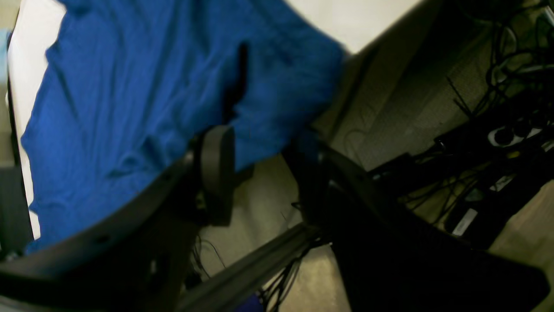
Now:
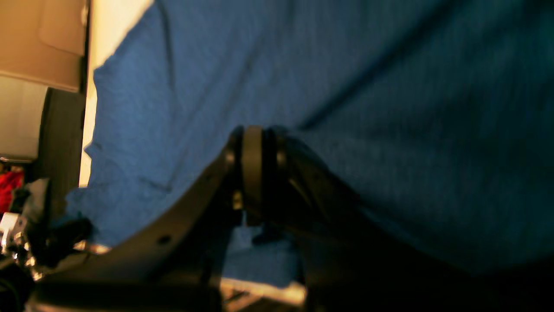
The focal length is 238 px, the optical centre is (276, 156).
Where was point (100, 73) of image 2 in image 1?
[25, 137]
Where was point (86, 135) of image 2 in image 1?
[29, 198]
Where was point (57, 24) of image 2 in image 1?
out of view
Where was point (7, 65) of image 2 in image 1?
out of view
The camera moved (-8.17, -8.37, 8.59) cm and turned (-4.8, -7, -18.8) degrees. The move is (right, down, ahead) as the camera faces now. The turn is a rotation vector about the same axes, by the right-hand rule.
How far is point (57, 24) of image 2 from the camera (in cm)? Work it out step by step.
Same point in image 1: out of view, so can't triangulate
Depth ≈ 58.7 cm
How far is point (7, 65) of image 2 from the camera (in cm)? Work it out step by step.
Same point in image 1: out of view, so can't triangulate
Depth ≈ 50.8 cm
